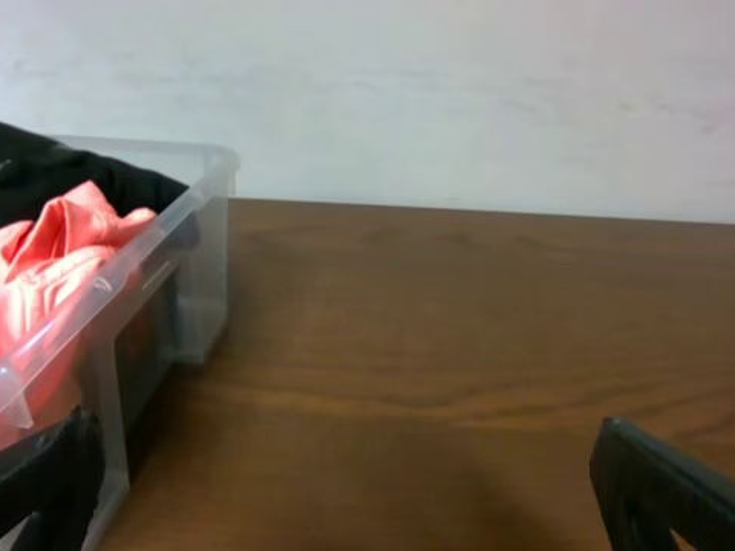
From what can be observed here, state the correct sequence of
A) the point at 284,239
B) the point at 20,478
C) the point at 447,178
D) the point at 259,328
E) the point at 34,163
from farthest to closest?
the point at 447,178, the point at 284,239, the point at 259,328, the point at 34,163, the point at 20,478

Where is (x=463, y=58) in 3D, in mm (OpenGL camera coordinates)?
(104, 237, -545)

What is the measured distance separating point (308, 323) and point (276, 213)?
0.724 feet

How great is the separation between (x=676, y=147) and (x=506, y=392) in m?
0.42

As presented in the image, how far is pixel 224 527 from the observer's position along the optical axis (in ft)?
0.83

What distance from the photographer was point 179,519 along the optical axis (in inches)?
10.06

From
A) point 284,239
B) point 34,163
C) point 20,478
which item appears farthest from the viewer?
point 284,239

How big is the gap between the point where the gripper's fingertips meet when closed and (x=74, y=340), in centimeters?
13.7

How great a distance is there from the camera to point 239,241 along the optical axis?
52.4cm

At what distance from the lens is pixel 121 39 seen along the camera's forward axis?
539 millimetres

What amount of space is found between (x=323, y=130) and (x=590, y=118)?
30.6 centimetres

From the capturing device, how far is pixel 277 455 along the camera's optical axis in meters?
0.29

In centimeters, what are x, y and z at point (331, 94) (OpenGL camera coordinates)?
(-4.1, 20.7, -56.4)

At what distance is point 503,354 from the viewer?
1.270 ft

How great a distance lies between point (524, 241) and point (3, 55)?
632mm

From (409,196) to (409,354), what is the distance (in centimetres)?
29.1

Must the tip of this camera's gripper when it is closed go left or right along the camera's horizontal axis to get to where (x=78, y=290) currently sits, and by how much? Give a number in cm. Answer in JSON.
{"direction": "left", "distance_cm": 11.1}

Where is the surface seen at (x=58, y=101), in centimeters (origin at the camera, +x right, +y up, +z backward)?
(-37.0, 20.8, -57.4)

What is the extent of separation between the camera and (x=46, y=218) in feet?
0.69

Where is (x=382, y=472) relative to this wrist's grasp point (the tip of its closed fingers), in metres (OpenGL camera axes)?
(0.013, -0.080, -0.194)

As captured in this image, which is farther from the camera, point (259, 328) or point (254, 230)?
point (254, 230)

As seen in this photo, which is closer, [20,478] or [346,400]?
[20,478]

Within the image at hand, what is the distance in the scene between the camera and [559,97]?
1.850 feet

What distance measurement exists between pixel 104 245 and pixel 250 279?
0.24 m

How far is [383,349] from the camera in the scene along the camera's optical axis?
0.38 m

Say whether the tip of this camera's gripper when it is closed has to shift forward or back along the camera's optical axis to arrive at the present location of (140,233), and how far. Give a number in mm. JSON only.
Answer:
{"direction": "forward", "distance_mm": 142}

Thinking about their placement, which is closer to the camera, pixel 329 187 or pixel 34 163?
pixel 34 163
